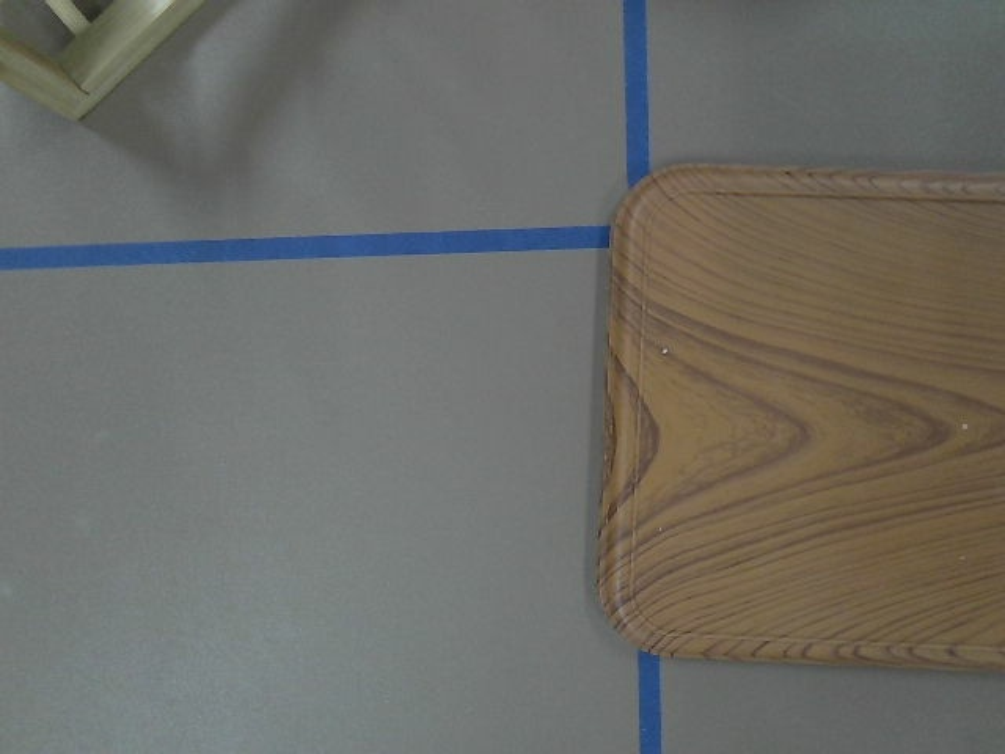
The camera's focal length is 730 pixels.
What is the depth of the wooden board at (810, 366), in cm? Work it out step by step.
Actual size ≈ 21.1 cm
Edge pixels: (800, 660), (817, 172)
Size in the image = √((817 − 800)² + (660 − 172)²) = 488 px
Distance = focal length × actual size ÷ size in the image = 730 × 21.1 ÷ 488 = 31.6 cm
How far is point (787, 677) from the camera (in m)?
0.327
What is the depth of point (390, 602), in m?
0.335
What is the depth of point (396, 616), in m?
0.335
